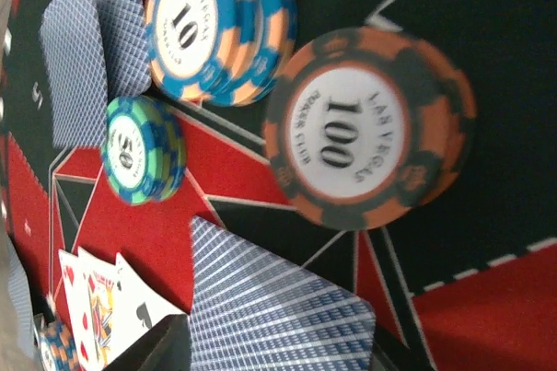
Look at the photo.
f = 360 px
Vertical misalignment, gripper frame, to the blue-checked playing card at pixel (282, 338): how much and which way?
Go 0.6 cm down.

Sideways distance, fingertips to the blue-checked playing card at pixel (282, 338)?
Around 0.4 cm to the right.

